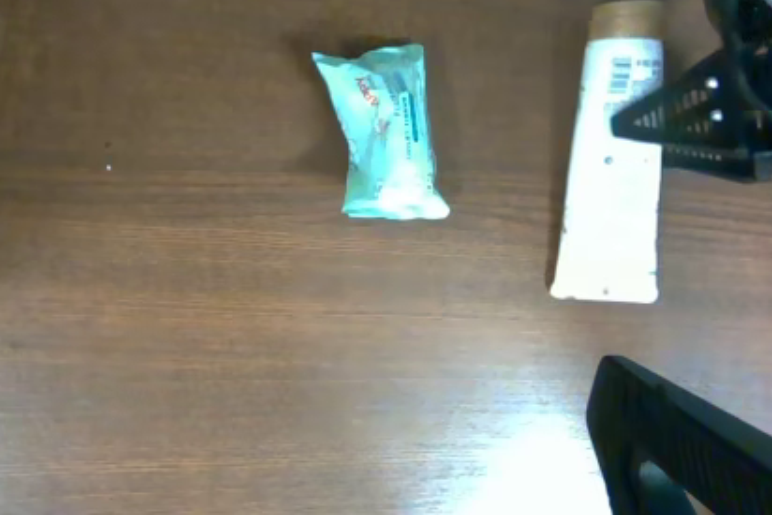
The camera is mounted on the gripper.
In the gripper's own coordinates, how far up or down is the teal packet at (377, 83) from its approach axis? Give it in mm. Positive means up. -47
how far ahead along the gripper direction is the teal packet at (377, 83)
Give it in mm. 316
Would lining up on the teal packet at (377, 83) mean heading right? yes
